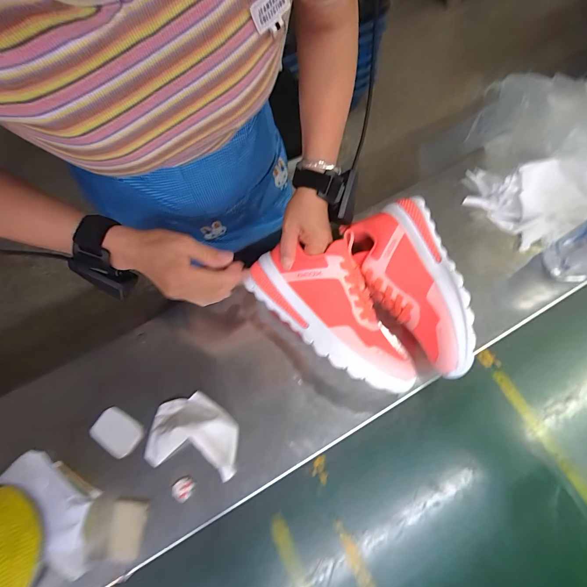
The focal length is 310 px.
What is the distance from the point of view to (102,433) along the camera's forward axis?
15.09 inches

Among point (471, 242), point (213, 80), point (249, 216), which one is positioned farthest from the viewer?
point (249, 216)

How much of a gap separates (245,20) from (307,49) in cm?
14.8

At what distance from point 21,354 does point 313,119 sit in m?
1.466

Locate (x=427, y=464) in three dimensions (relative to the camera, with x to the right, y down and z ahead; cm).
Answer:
(17.0, 21.7, 39.0)

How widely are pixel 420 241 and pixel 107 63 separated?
34.3cm

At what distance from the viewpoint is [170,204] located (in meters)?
0.425

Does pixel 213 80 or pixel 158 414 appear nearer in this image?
pixel 213 80

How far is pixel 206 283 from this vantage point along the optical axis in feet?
1.086

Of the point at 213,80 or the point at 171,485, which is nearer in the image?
the point at 213,80

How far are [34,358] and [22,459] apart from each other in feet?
3.698

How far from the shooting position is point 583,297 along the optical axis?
1.488 ft

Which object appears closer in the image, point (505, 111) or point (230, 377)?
point (230, 377)

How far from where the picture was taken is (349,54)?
332 millimetres

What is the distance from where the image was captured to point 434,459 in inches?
15.34

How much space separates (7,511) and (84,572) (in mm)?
106

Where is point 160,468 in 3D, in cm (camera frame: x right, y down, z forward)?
(-16.4, 21.5, 37.7)

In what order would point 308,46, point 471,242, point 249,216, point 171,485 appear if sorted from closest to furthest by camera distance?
1. point 308,46
2. point 171,485
3. point 471,242
4. point 249,216

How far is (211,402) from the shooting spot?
1.296 ft

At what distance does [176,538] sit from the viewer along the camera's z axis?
34.4 centimetres

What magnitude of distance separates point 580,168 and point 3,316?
1800 mm

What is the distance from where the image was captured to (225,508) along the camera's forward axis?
0.354 metres

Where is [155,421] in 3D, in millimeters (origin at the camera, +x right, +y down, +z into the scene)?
(-175, 163, 390)
